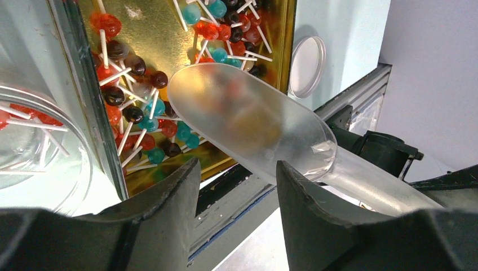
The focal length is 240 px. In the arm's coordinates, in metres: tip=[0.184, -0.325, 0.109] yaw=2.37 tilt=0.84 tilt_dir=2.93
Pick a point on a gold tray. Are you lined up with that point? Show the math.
Gold tray: pixel (153, 34)
Where the gripper would land, going straight down: (163, 120)
Offset right in the picture ≈ 0.004 m
Offset up in the picture ≈ 0.069 m
Picture right, in the arm's axes = (cos(yaw), sin(yaw)) = (cos(2.37), sin(2.37)) = (-0.717, 0.697)
Picture up, in the arm's axes = (-sin(yaw), cos(yaw)) = (-0.697, -0.717)
Move = offset right × picture right + offset up × picture up = 0.004 × (-0.717, 0.697) + 0.069 × (-0.697, -0.717) = (-0.051, -0.047) m
Target = tip + move = (0.184, -0.325) + (-0.051, -0.047) = (0.133, -0.372) m
Distance to move = √((-0.051)² + (-0.047)²) = 0.069 m
Lined up (within 0.02 m)? 0.069 ≥ 0.02, so no
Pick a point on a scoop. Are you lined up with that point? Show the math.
Scoop: pixel (261, 127)
Where the gripper would land, going straight down: (163, 120)
Offset right in the picture ≈ 0.029 m
Offset up in the picture ≈ 0.013 m (as if seen from straight overhead; perspective puts the point's pixel below the landing spot)
Picture right, in the arm's axes = (cos(yaw), sin(yaw)) = (cos(2.37), sin(2.37)) = (-0.717, 0.697)
Picture up, in the arm's axes = (-sin(yaw), cos(yaw)) = (-0.697, -0.717)
Move = offset right × picture right + offset up × picture up = 0.029 × (-0.717, 0.697) + 0.013 × (-0.697, -0.717) = (-0.030, 0.011) m
Target = tip + move = (0.184, -0.325) + (-0.030, 0.011) = (0.154, -0.314) m
Distance to move = √((-0.030)² + 0.011²) = 0.032 m
Lined up (within 0.02 m)? 0.032 ≥ 0.02, so no
